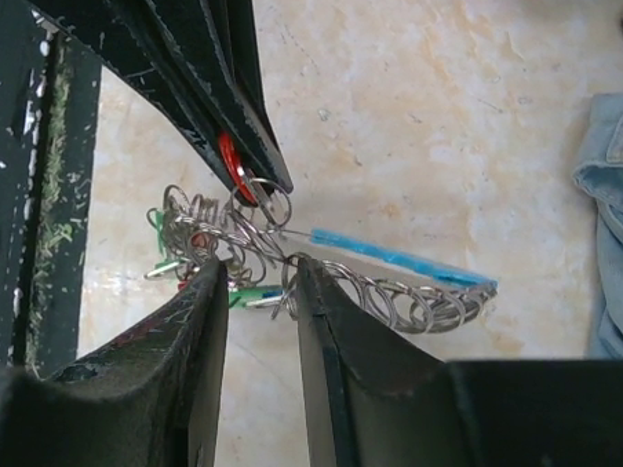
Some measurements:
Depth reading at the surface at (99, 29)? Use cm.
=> 12.2
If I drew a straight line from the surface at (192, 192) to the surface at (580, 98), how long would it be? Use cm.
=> 28.8
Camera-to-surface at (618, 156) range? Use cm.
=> 31.9
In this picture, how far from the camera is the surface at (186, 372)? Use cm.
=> 7.8
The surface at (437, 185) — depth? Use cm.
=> 37.9
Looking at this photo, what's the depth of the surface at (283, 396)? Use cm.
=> 34.6
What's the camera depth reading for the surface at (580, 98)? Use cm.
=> 39.7
